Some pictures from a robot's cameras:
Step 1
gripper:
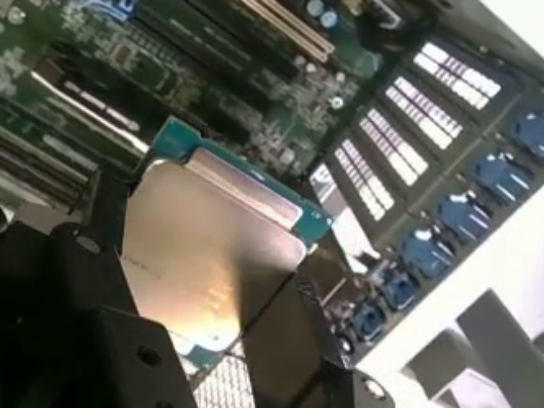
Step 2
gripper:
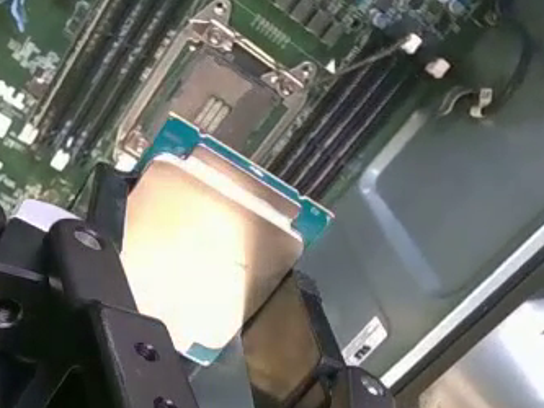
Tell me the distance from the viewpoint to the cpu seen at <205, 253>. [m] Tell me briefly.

Approximately 0.154 m.

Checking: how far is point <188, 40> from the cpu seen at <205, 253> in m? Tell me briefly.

roughly 0.208 m

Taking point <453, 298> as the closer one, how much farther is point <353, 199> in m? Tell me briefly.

It's 0.120 m deeper.

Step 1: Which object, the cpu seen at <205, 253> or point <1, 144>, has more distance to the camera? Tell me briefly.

Point <1, 144> is more distant.

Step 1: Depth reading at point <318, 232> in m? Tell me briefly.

I'd say 0.152 m.

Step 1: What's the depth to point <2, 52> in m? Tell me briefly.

Point <2, 52> sits about 0.331 m away.

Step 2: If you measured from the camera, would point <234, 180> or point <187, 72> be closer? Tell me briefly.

Point <234, 180>, I think.

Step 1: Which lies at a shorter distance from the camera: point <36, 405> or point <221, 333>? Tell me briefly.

Closer: point <36, 405>

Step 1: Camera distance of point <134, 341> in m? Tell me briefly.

Around 0.084 m.

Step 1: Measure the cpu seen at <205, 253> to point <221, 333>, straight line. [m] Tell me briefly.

~0.022 m

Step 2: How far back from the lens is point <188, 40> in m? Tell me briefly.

0.336 m.

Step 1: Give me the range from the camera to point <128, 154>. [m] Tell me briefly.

Roughly 0.363 m from the viewpoint.

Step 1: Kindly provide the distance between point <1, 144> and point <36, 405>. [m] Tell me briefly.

About 0.294 m, straight-line.

